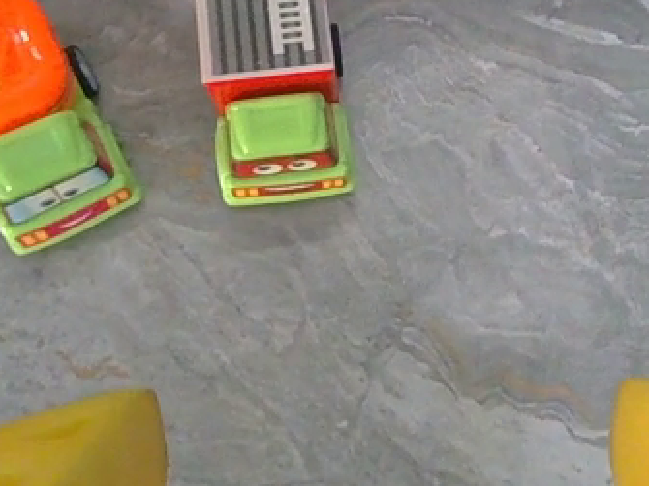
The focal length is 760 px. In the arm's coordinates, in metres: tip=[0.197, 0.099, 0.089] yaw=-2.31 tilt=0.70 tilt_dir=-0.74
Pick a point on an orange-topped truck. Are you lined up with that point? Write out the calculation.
Orange-topped truck: at (14, 90)
Spot straight below the gripper: (387, 381)
Offset right in the image ~ -0.072 m
Offset up in the image ~ 0.057 m
Image right, in the arm's axes = (cos(yaw), sin(yaw)) = (cos(-2.31), sin(-2.31)) = (-0.674, -0.739)
Image up, in the arm's axes = (-sin(yaw), cos(yaw)) = (0.739, -0.674)
Move = offset right * image right + offset up * image up = -0.072 * (-0.674, -0.739) + 0.057 * (0.739, -0.674) = (0.091, 0.015) m
Goal = tip + move = (0.197, 0.099) + (0.091, 0.015) = (0.288, 0.114) m
Distance to move = sqrt(0.091**2 + 0.015**2) = 0.092 m
Lined up (within 0.02 m)? 0.092 >= 0.02, so no
